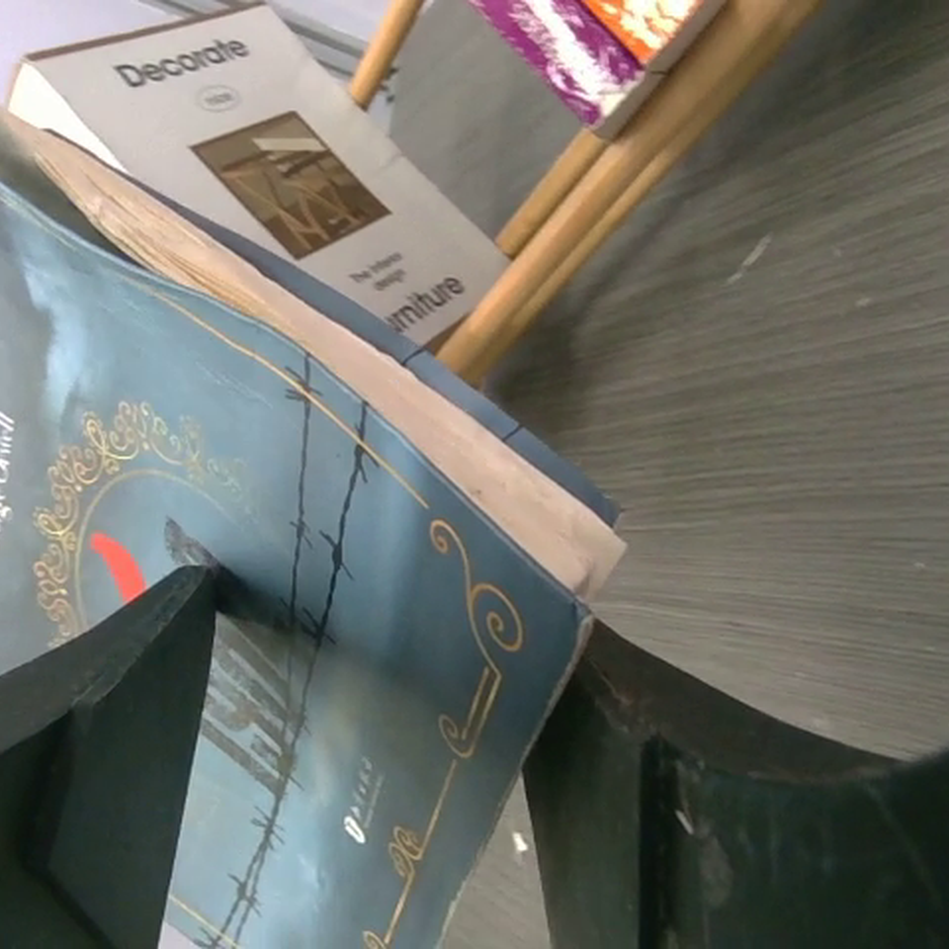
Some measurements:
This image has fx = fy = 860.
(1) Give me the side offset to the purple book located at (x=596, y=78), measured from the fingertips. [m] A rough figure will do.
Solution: 0.07 m right
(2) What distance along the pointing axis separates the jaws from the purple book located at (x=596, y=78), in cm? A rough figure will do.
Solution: 18 cm
